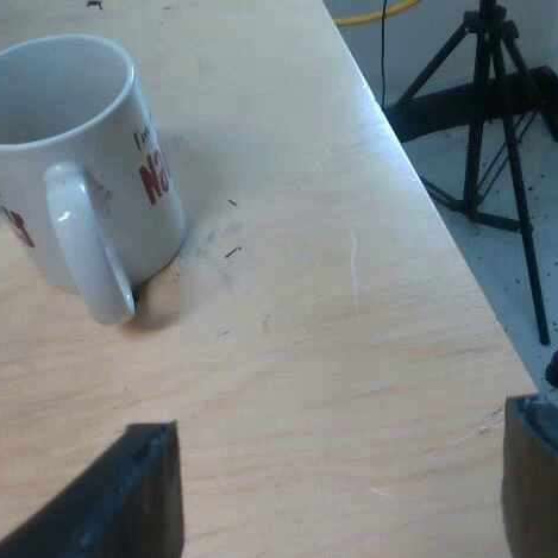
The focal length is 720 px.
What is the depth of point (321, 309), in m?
0.345
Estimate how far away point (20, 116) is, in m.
0.349
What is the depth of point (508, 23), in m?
1.065
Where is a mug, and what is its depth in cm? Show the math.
Position in the image: (152, 207)
Opposite edges: (8, 220), (154, 128)
Size in the image = √((154 − 8)² + (220 − 128)²) = 173 px
Actual size ≈ 7.7 cm
Distance from the camera = focal length × actual size ÷ size in the image = 720 × 7.7 ÷ 173 = 32.0 cm
